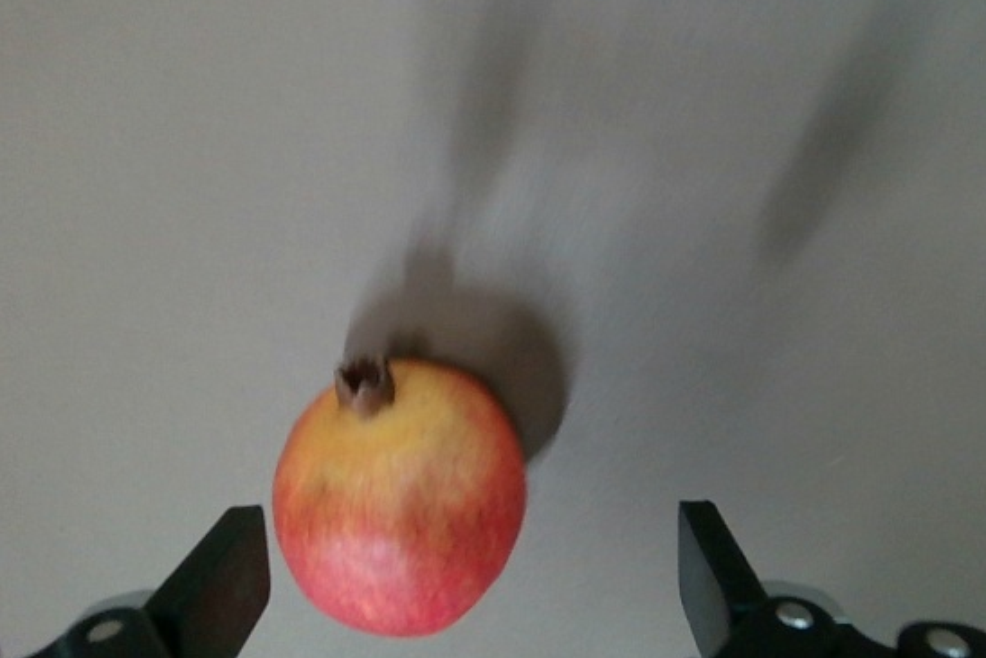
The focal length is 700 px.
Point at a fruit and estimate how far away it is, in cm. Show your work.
Position in the image: (401, 496)
Endpoints: (365, 632), (433, 361)
Size in the image = sqrt((433 - 365)**2 + (632 - 361)**2) = 279 px
Physical size ~ 7.4 cm
Distance = focal length * physical size / size in the image = 700 * 7.4 / 279 = 18.6 cm
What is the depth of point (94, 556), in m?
0.305
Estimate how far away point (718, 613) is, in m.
0.117
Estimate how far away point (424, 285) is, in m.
0.216
